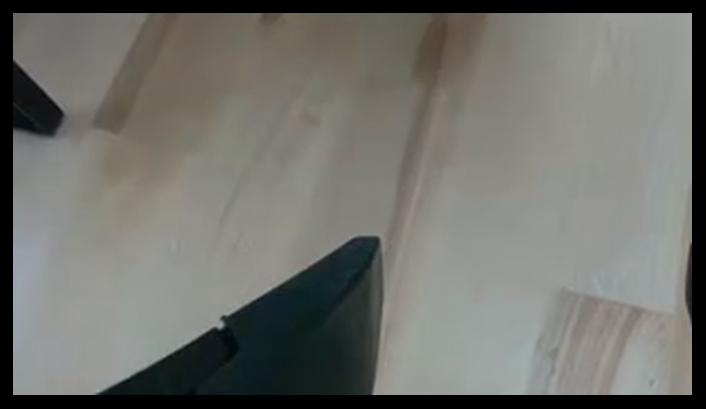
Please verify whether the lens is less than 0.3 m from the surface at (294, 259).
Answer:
yes
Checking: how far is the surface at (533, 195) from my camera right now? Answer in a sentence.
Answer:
The depth of the surface at (533, 195) is 0.249 m.
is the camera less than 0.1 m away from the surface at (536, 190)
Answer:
no
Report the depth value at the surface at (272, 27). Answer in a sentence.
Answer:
From the viewpoint of this photo, the surface at (272, 27) is 0.285 m away.
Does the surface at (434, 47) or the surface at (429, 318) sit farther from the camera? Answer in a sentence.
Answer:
When the surface at (434, 47) and the surface at (429, 318) are compared by camera distance, the farther is the surface at (434, 47).
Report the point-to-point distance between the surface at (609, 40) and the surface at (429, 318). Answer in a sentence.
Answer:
As the crow flies, the surface at (609, 40) to the surface at (429, 318) is 0.131 m.
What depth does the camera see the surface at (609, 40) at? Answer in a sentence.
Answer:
Measured from the camera, the surface at (609, 40) is 0.269 m away.
